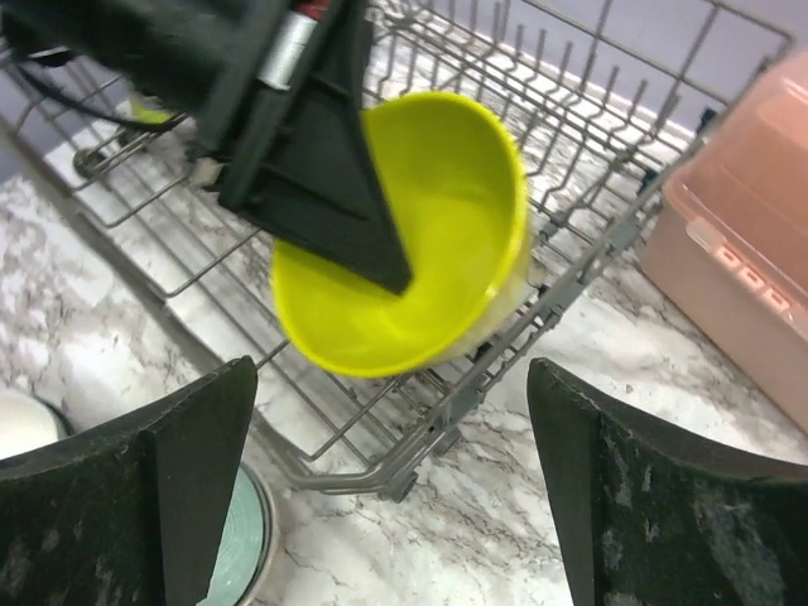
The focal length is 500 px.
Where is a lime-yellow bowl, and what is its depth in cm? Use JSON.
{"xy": [450, 171], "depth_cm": 21.2}
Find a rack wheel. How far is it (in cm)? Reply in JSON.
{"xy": [89, 160], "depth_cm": 51.3}
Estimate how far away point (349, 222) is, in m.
0.207
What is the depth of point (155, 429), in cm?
9.1
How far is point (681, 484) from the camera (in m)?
0.062
